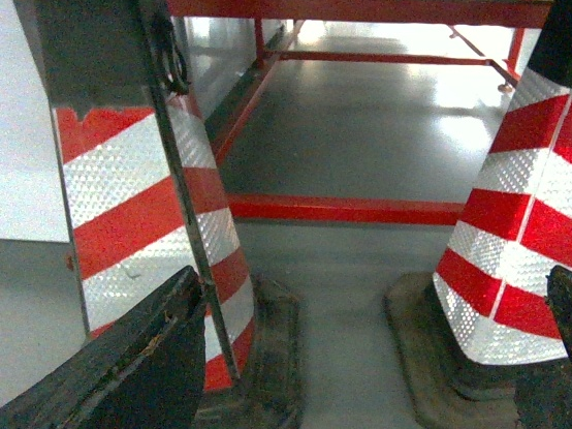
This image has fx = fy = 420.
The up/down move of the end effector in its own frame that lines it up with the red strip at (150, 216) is 7.2 inches down.
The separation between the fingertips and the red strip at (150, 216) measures 16.2 inches.
